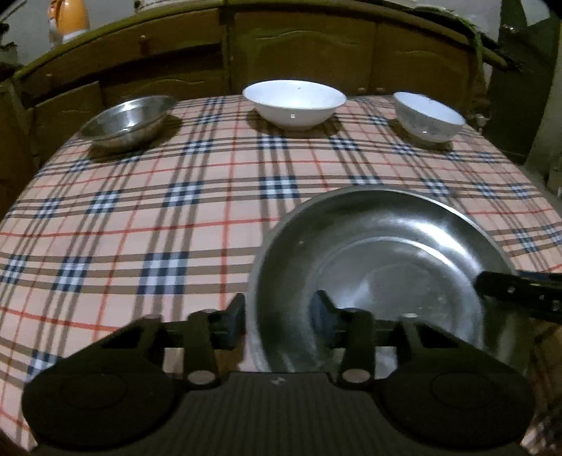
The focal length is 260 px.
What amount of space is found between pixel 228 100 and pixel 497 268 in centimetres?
51.2

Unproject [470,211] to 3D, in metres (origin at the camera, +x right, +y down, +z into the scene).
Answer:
(0.227, -0.033, 0.252)

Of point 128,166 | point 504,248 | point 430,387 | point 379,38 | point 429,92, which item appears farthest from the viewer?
point 429,92

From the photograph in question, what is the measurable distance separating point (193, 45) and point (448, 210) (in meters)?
0.650

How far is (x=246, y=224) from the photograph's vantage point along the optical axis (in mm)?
229

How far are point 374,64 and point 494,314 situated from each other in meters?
0.679

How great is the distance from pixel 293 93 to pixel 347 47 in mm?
319

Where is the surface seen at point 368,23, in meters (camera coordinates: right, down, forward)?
(0.225, -0.555, 0.474)

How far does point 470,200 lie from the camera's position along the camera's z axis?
268 mm

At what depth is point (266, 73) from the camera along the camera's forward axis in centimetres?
58.1

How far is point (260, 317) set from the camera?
142 millimetres

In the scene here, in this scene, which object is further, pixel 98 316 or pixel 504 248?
pixel 504 248

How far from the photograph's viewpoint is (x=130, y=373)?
5.4cm

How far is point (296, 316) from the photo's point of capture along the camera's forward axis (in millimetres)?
165

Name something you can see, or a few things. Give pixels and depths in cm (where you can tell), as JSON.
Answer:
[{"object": "small steel bowl", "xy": [128, 121], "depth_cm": 36.0}, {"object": "wide white bowl", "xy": [294, 104]}, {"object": "deeper white patterned bowl", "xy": [428, 117], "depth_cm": 30.7}, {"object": "plaid tablecloth", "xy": [140, 218], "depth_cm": 23.5}, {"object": "large steel plate", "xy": [379, 266], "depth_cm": 19.7}]

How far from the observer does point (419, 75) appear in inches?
22.51

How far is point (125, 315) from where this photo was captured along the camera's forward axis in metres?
0.166

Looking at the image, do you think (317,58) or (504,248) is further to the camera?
(317,58)
